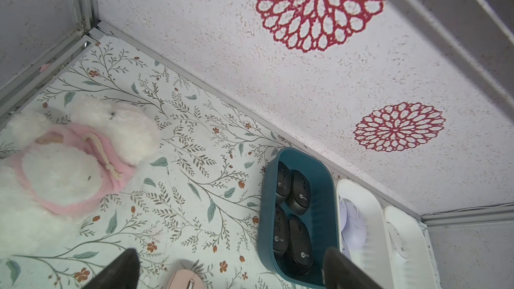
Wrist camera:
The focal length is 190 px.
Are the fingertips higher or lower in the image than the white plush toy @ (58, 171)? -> lower
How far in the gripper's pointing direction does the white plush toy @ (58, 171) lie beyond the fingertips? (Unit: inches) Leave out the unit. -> 2.8
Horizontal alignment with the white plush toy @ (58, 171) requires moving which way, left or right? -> left
